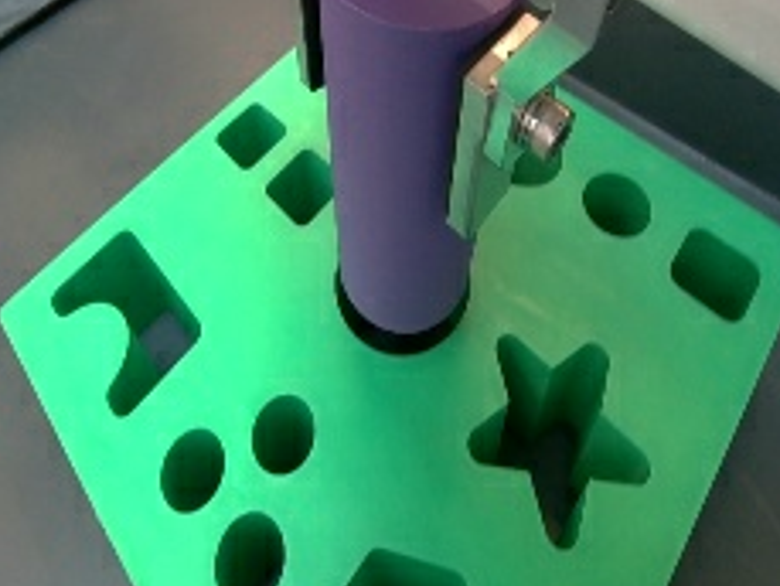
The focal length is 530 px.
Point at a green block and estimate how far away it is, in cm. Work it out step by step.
Position in the image: (263, 478)
Edges: (69, 250), (689, 523)
Size in the image = sqrt((689 - 69)^2 + (523 - 250)^2) = 677 px
Physical size: about 24.3 cm
Distance = focal length * physical size / size in the image = 530 * 24.3 / 677 = 19.0 cm
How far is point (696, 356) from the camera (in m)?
0.18
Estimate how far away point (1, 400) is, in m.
0.25
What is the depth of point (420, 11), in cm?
10.9
